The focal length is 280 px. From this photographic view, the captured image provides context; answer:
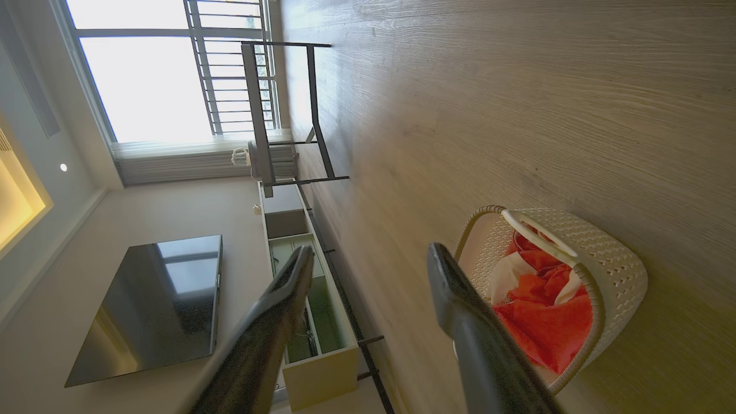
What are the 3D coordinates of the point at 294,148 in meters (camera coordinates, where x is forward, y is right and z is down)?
(3.604, -0.909, -0.729)

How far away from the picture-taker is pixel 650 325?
0.36 m

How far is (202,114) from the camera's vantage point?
11.408 feet

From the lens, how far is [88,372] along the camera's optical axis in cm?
144.9

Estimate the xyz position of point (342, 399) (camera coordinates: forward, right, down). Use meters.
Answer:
(1.513, -0.127, 1.036)

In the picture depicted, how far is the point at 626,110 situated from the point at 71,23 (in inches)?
172.79

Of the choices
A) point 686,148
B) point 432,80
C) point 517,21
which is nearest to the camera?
point 686,148

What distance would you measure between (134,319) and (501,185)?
86.63 inches

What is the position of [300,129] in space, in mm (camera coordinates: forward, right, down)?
(2956, -687, -795)

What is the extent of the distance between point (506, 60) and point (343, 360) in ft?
4.46

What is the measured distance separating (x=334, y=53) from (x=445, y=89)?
1.03 m

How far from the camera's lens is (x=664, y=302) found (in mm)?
339

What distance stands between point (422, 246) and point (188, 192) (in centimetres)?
330.6

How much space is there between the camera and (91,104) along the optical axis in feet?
9.63

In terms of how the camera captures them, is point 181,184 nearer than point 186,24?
No

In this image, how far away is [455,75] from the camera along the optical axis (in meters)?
0.65

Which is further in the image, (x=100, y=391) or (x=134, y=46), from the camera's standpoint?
(x=134, y=46)

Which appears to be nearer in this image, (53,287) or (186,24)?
(53,287)

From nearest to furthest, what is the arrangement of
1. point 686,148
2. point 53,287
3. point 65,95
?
point 686,148 < point 53,287 < point 65,95

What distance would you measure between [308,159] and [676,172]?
2644mm

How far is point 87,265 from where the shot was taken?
2277mm

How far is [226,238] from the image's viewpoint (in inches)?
102.33

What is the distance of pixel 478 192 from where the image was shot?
63.7 centimetres
